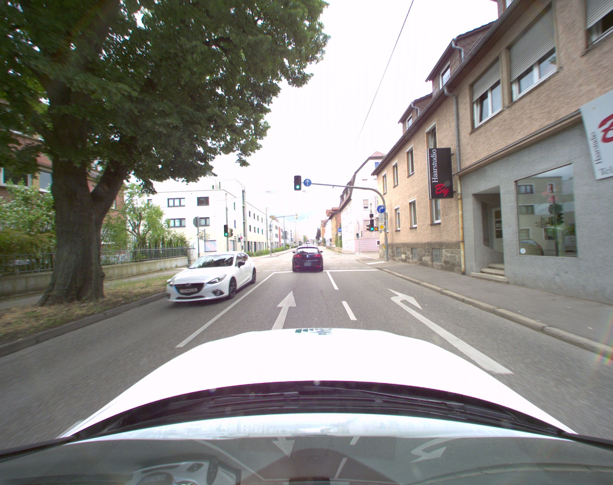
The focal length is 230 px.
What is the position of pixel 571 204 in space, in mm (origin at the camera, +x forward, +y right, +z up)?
(5098, 5800, 801)

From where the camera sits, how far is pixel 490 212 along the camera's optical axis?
925 cm

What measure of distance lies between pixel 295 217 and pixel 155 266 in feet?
67.7

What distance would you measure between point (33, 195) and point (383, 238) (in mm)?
19879

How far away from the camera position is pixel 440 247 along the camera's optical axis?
33.7 ft

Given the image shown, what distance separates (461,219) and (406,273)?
304 centimetres

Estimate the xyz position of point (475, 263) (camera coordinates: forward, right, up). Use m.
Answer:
(8.13, 5.86, -0.78)

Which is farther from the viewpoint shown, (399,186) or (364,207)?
(364,207)

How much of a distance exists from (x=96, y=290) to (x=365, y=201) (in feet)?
97.6

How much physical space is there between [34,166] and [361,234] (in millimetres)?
28325

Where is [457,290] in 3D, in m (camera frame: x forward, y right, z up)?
(6.46, 4.12, -1.38)

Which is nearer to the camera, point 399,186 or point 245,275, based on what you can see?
point 245,275

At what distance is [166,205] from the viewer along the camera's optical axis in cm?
3213

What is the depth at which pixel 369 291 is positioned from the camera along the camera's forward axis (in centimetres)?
716

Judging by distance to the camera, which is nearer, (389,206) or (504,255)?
(504,255)

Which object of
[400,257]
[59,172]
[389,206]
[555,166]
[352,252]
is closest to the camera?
[555,166]

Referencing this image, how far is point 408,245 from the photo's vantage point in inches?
542

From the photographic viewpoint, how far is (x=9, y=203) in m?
9.68

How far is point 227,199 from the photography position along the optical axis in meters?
33.7

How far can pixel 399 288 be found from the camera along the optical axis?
7.56 m

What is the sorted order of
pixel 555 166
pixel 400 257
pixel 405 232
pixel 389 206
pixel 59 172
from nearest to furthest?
pixel 555 166 → pixel 59 172 → pixel 405 232 → pixel 400 257 → pixel 389 206

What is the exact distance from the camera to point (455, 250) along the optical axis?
30.4ft

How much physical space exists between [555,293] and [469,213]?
11.9 ft
